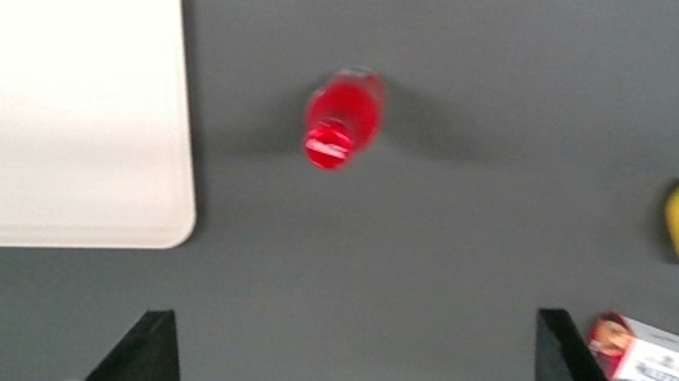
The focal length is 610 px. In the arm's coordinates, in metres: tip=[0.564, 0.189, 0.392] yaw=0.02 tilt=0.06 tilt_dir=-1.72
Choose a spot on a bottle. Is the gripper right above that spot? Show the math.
Bottle: pixel (344, 109)
Where the gripper would land: (382, 95)
Error right in the picture ≈ -0.023 m
Error up in the picture ≈ 0.007 m (measured in the arm's xy plane; from this camera angle, the point appears below the landing spot)
Picture right, in the arm's axes = (cos(yaw), sin(yaw)) = (cos(0.02), sin(0.02)) = (1.000, 0.020)
Picture up, in the arm's axes = (-sin(yaw), cos(yaw)) = (-0.020, 1.000)
Move = error right × picture right + error up × picture up = -0.023 × (1.000, 0.020) + 0.007 × (-0.020, 1.000) = (-0.023, 0.007) m
Target = tip + move = (0.564, 0.189) + (-0.023, 0.007) = (0.541, 0.196) m
Length of the move = √((-0.023)² + 0.007²) = 0.024 m
Lined up (within 0.02 m)? 0.024 ≥ 0.02, so no
